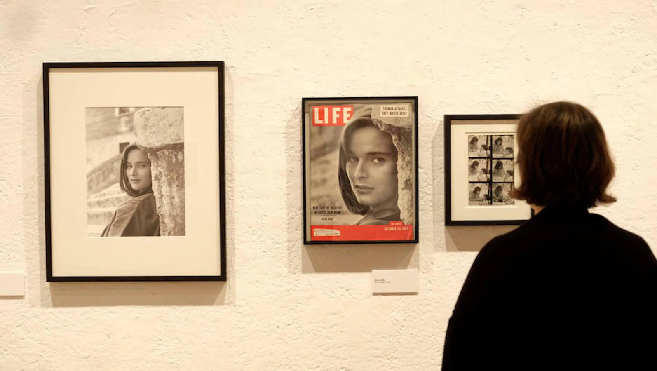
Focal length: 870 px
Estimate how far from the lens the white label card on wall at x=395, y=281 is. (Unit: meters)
2.22 metres

